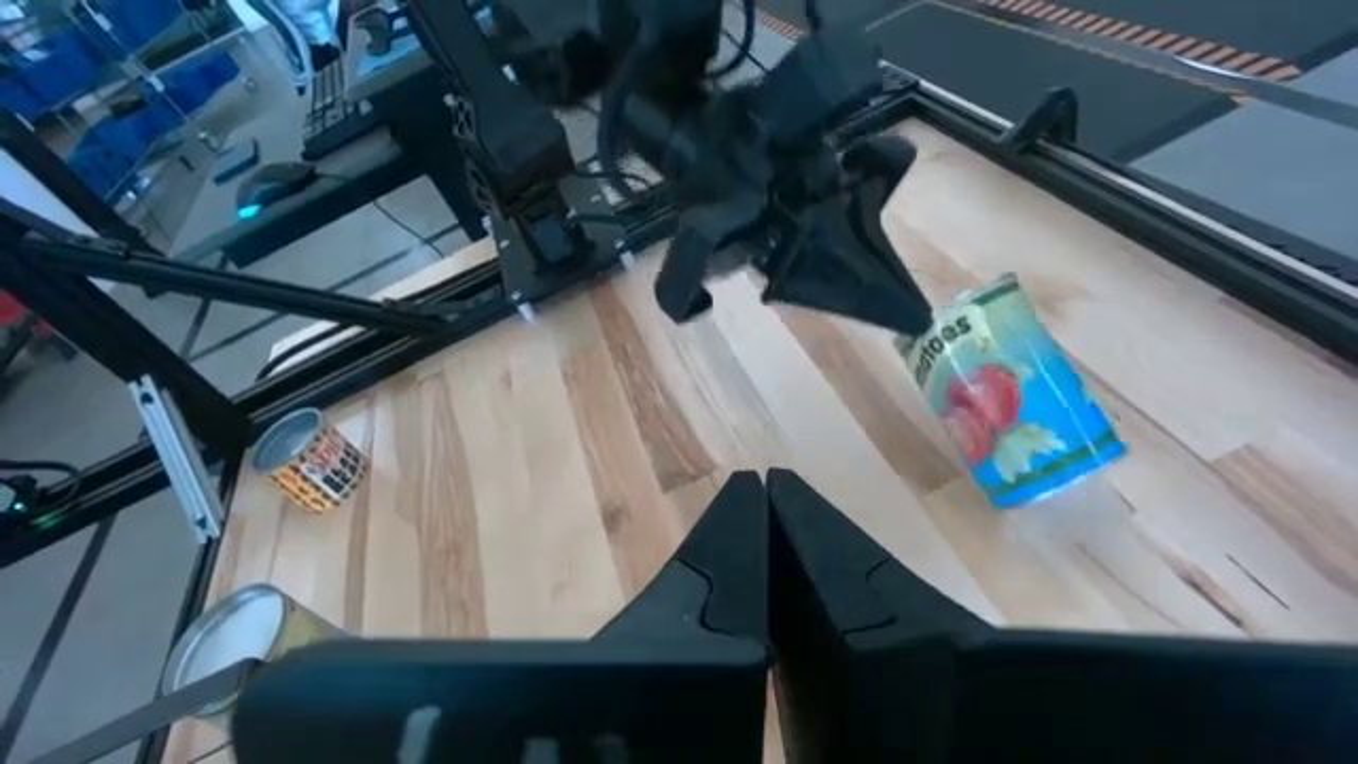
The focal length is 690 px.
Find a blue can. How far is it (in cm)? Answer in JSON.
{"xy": [1011, 402], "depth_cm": 31.7}
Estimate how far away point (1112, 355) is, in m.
0.41
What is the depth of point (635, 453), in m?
0.49
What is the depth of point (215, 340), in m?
3.03
